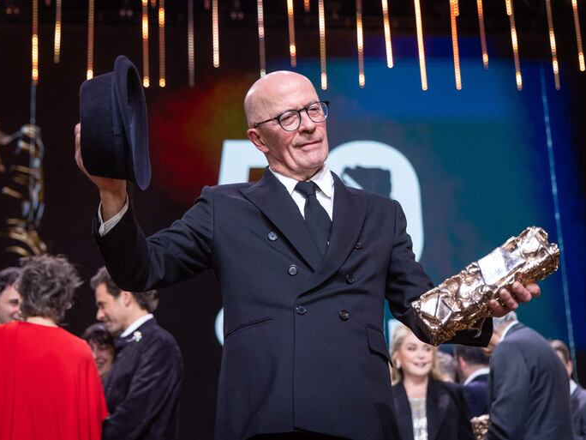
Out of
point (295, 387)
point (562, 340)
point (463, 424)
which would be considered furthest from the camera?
point (562, 340)

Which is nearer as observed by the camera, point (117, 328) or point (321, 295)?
point (321, 295)

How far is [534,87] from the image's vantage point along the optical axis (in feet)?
19.3

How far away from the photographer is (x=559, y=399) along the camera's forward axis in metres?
3.64

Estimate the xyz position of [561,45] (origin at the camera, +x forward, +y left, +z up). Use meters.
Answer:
(5.98, -1.88, 1.22)

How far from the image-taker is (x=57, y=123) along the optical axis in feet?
17.9

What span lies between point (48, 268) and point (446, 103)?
3.22 meters

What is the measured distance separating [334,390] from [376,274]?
285mm

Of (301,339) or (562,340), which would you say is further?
(562,340)

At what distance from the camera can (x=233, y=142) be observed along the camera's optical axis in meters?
5.54

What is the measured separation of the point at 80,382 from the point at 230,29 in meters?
3.15

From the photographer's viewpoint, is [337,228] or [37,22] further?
[37,22]

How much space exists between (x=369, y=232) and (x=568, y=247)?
4280 millimetres

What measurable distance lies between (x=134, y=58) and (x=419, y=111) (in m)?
1.94

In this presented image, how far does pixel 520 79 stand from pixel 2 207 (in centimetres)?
355

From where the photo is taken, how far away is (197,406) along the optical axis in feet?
17.1

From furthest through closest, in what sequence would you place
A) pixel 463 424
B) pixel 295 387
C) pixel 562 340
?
1. pixel 562 340
2. pixel 463 424
3. pixel 295 387

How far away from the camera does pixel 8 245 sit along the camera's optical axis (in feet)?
17.4

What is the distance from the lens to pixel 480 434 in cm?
374

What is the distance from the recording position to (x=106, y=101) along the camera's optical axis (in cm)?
149

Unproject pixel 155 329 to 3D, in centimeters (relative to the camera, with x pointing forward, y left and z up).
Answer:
(381, 62, -49)

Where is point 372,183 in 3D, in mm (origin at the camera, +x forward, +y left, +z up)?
(5576, -519, 241)

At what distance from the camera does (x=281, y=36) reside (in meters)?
5.79
